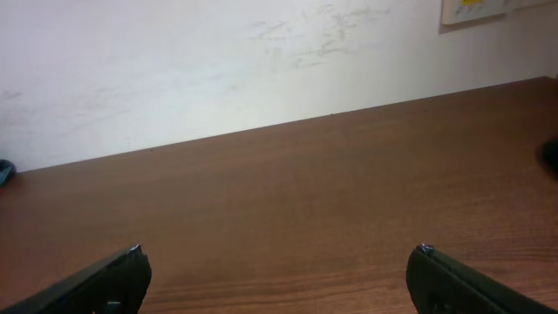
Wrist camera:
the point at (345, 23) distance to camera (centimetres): 53.1
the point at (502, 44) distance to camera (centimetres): 55.2
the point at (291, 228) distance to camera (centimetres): 34.8
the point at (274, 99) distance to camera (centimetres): 60.1
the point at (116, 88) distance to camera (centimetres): 58.3
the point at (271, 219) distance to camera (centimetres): 36.8
